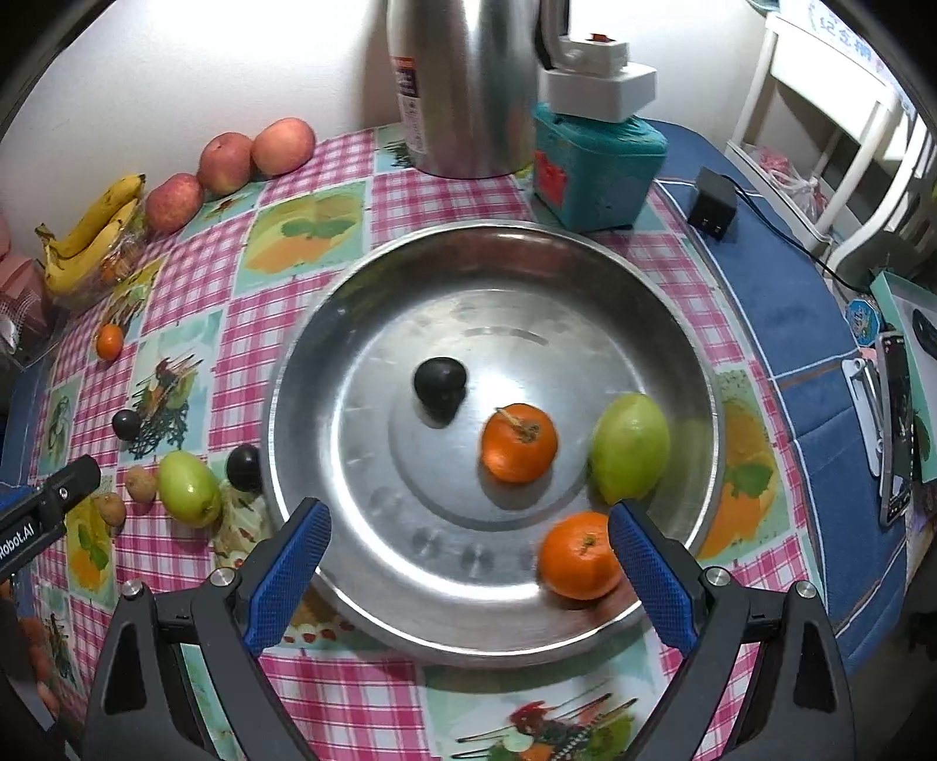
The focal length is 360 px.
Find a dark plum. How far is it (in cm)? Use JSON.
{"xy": [440, 382], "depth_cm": 17.5}
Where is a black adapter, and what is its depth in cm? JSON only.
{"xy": [712, 205], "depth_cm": 21.6}
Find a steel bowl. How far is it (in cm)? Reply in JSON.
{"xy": [375, 328], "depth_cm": 20.8}
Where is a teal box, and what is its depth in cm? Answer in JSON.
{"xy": [598, 170], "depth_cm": 18.2}
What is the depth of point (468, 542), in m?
0.167
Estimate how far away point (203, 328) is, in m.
0.228
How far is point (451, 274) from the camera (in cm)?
21.3
